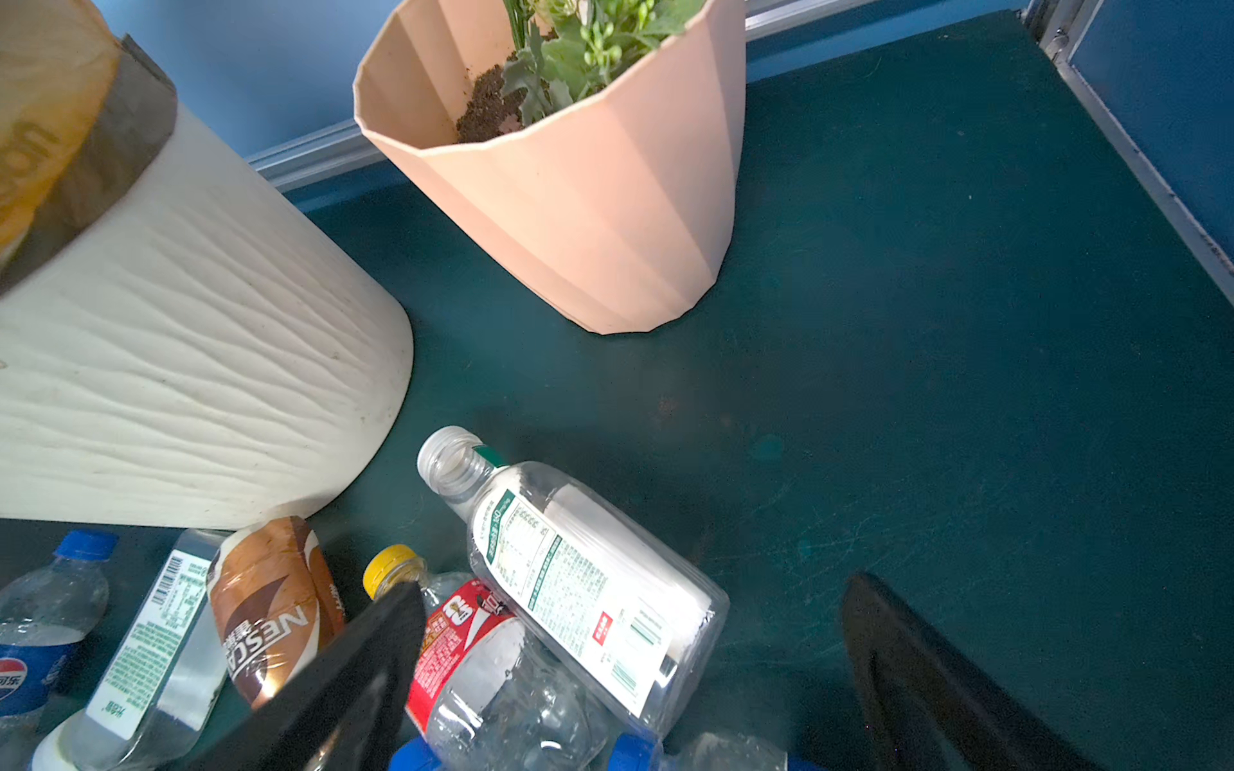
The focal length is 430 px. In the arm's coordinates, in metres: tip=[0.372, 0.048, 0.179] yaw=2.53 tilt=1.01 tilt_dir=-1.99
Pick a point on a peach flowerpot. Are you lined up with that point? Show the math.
Peach flowerpot: at (587, 202)
Going straight down, the gripper lands at: (691, 606)
Offset right in the image ≈ -0.018 m
Offset up in the image ≈ 0.142 m
Image right, in the arm's axes = (cos(yaw), sin(yaw)) = (cos(2.53), sin(2.53)) = (-0.819, 0.574)
Image up, in the arm's axes = (-sin(yaw), cos(yaw)) = (-0.574, -0.819)
Move = offset right × image right + offset up × image up = -0.018 × (-0.819, 0.574) + 0.142 × (-0.574, -0.819) = (-0.067, -0.127) m
Goal = tip + move = (0.372, 0.048) + (-0.067, -0.127) = (0.305, -0.079) m
Length of the move = √((-0.067)² + (-0.127)²) = 0.144 m
Lined up (within 0.02 m)? 0.144 ≥ 0.02, so no
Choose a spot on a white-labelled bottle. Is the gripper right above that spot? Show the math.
White-labelled bottle: at (587, 580)
Going straight down, the gripper lands at: (691, 606)
Offset right in the image ≈ -0.045 m
Offset up in the image ≈ 0.010 m
Image right, in the arm's axes = (cos(yaw), sin(yaw)) = (cos(2.53), sin(2.53)) = (-0.819, 0.574)
Image up, in the arm's axes = (-sin(yaw), cos(yaw)) = (-0.574, -0.819)
Move = offset right × image right + offset up × image up = -0.045 × (-0.819, 0.574) + 0.010 × (-0.574, -0.819) = (0.031, -0.034) m
Goal = tip + move = (0.372, 0.048) + (0.031, -0.034) = (0.403, 0.014) m
Length of the move = √(0.031² + (-0.034)²) = 0.046 m
Lined up (within 0.02 m)? 0.046 ≥ 0.02, so no
